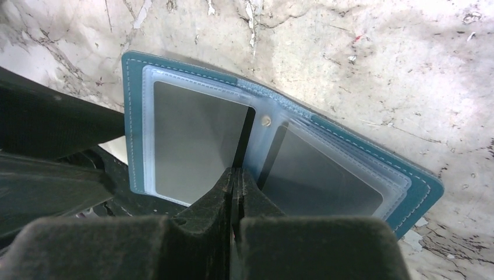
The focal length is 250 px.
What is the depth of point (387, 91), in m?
0.10
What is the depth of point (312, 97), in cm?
11.5
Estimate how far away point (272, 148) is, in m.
0.13
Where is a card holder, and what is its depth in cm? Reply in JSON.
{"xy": [200, 110], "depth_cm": 13.8}
